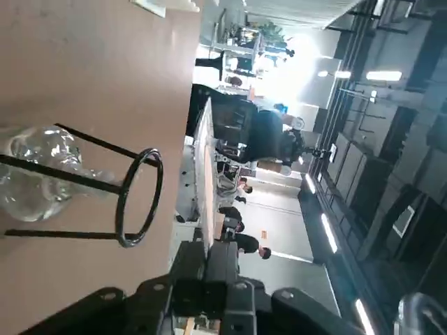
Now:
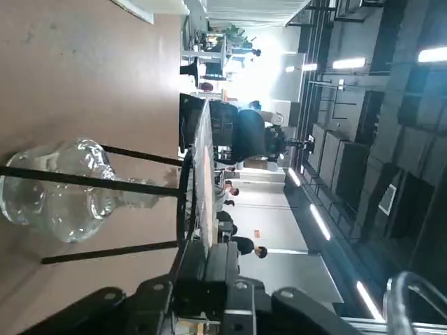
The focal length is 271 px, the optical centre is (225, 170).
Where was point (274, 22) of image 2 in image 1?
[314, 24]
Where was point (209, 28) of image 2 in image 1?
[247, 23]
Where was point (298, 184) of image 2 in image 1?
[313, 192]
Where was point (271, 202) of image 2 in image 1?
[283, 206]
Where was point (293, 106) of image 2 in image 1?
[321, 112]
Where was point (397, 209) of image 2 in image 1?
[412, 232]
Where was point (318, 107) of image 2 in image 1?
[346, 116]
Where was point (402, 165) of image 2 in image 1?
[423, 189]
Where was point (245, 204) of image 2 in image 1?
[256, 204]
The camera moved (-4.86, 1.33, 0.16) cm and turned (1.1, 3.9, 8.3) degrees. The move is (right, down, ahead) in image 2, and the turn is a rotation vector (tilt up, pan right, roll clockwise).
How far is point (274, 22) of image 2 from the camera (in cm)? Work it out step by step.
Match in image 1: (314, 24)
Lens distortion: small
Without the rotation = (314, 24) rotated by (-1.1, -3.9, -8.3) degrees = (272, 23)
Shift in x = 272 - 274 = -2 px, too small to triangulate
Depth by eye: about 642.6 cm
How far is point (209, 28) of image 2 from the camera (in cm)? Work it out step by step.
Match in image 1: (247, 23)
Lens distortion: small
Without the rotation = (247, 23) rotated by (-1.1, -3.9, -8.3) degrees = (208, 29)
Shift in x = 208 - 209 = -1 px, too small to triangulate
Depth by eye: about 692.2 cm
